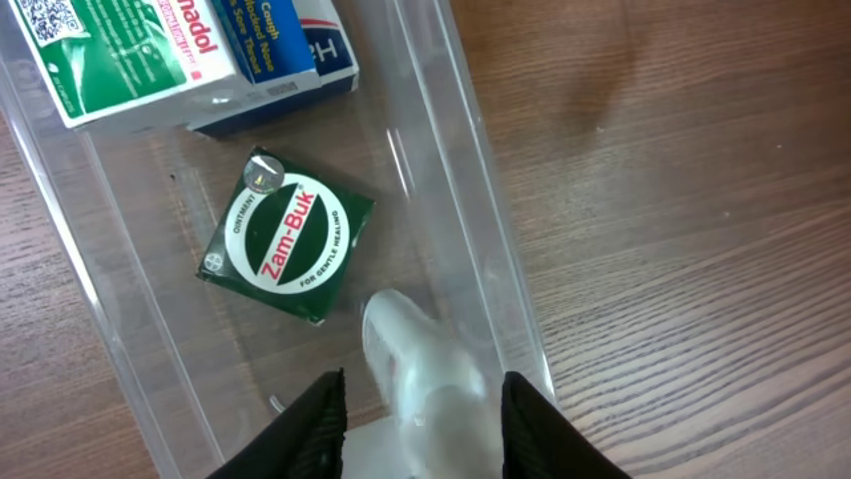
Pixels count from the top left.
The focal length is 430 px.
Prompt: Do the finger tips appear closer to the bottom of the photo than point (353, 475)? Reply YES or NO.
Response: NO

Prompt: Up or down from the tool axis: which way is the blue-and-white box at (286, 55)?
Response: Up

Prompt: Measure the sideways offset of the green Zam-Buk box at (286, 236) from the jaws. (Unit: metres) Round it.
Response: Left by 0.06 m

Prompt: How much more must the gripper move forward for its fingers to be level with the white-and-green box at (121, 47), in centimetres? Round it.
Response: About 6 cm

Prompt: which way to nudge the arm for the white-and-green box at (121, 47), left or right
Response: Left

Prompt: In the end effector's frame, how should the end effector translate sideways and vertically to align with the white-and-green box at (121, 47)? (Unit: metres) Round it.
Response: Left by 0.09 m and up by 0.07 m

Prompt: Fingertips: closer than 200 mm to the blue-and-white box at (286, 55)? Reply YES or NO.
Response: YES

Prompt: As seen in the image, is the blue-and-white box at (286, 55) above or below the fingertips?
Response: Above

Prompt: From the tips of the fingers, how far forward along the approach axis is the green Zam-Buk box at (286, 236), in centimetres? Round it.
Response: About 11 cm

